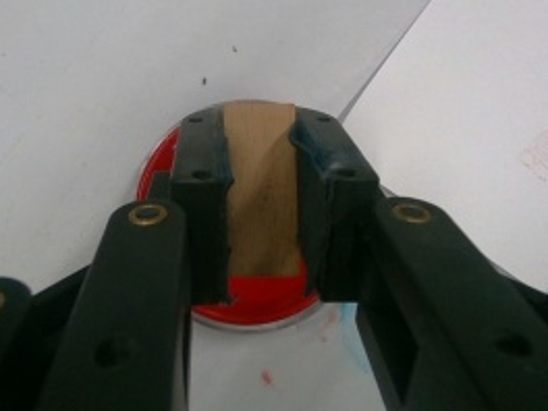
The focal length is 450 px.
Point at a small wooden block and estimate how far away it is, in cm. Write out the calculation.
Pixel: (258, 121)
Opposite edges: (259, 101), (264, 274)
Size in the image = √((264 - 259)² + (274 - 101)²) = 173 px
Actual size ≈ 3.9 cm
Depth = focal length × actual size / size in the image = 450 × 3.9 / 173 = 10.1 cm
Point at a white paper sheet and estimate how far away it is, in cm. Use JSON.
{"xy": [509, 125], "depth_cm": 16.6}
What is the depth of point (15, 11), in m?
0.19
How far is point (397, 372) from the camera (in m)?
0.07
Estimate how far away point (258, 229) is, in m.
0.10
